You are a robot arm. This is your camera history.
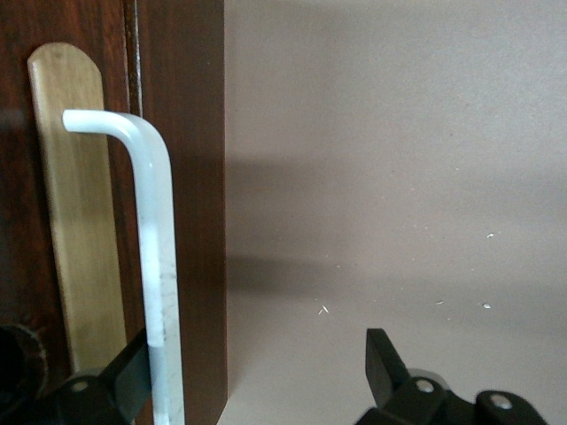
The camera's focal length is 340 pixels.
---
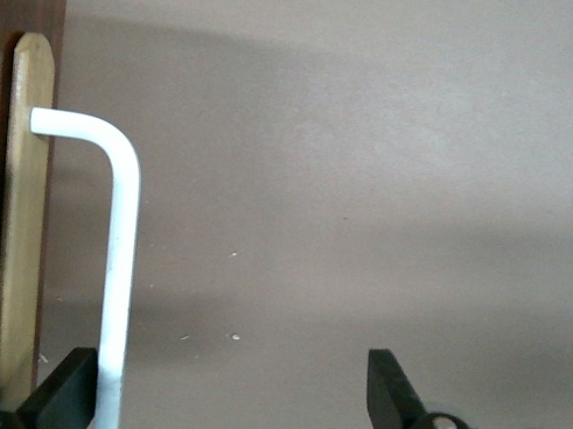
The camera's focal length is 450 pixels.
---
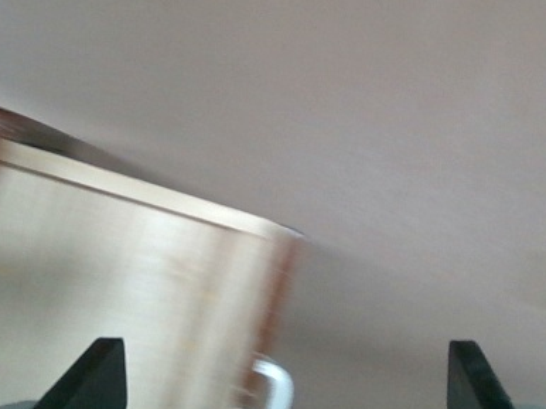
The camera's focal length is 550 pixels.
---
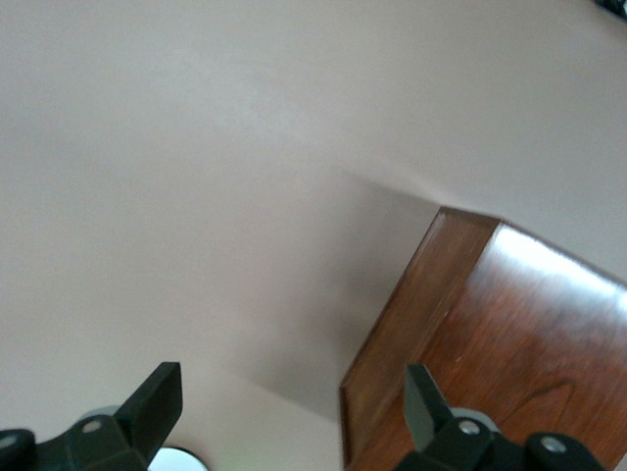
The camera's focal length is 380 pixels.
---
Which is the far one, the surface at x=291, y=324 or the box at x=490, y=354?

the surface at x=291, y=324

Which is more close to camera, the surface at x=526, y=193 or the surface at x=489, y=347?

the surface at x=489, y=347

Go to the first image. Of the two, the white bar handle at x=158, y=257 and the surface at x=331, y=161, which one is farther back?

the surface at x=331, y=161

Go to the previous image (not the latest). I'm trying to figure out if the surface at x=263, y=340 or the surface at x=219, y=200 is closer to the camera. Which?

the surface at x=263, y=340

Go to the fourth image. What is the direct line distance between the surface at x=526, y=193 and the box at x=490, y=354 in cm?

around 29.9 cm

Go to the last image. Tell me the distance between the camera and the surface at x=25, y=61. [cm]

around 58.0 cm

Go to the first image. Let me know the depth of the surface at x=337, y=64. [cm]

around 23.6 cm

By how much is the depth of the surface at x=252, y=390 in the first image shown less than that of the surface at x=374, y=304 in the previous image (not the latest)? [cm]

18.2 cm

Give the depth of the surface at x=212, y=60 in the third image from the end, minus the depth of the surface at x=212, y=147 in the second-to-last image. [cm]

-18.7 cm

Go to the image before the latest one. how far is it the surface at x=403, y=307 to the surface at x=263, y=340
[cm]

around 24.7 cm

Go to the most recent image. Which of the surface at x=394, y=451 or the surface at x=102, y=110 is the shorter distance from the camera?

the surface at x=394, y=451

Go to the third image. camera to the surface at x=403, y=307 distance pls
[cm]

around 50.3 cm

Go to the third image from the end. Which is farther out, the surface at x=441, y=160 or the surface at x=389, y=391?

the surface at x=441, y=160

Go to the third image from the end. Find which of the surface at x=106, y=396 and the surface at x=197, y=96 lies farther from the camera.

the surface at x=197, y=96

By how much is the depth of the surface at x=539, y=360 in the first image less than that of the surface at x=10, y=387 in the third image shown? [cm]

7.0 cm

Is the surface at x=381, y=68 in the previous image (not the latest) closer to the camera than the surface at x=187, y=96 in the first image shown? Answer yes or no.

no

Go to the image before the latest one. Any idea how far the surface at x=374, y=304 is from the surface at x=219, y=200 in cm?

around 16.8 cm

